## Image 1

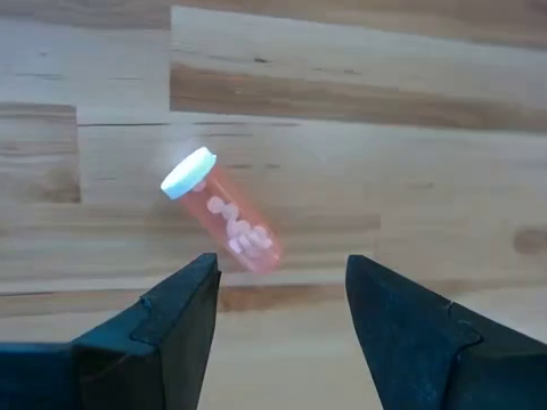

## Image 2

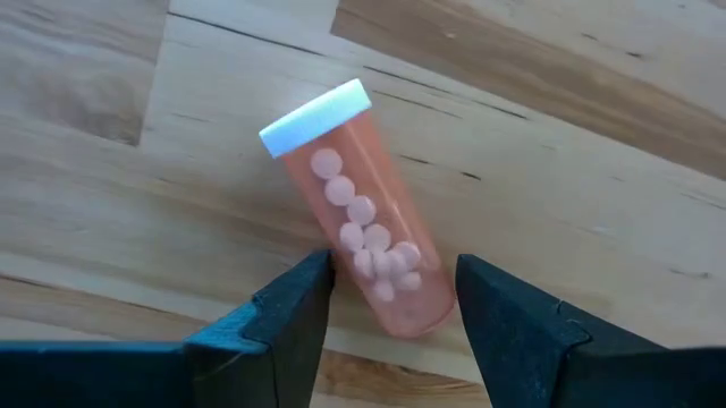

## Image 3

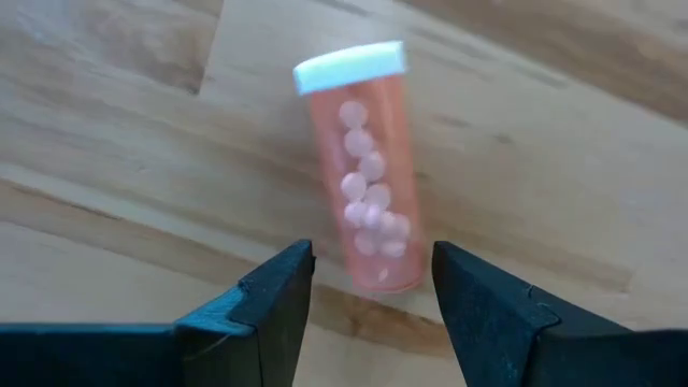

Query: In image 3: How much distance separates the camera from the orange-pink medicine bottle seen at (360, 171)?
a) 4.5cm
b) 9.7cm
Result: b
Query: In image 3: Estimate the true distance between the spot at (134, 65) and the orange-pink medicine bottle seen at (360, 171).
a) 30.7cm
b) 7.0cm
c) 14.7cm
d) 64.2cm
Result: b
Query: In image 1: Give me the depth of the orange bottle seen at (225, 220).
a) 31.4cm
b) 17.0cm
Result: b
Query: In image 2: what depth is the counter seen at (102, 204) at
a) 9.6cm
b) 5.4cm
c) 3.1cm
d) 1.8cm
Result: a
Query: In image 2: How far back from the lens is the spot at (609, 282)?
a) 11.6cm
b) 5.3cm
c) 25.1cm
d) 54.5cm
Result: a
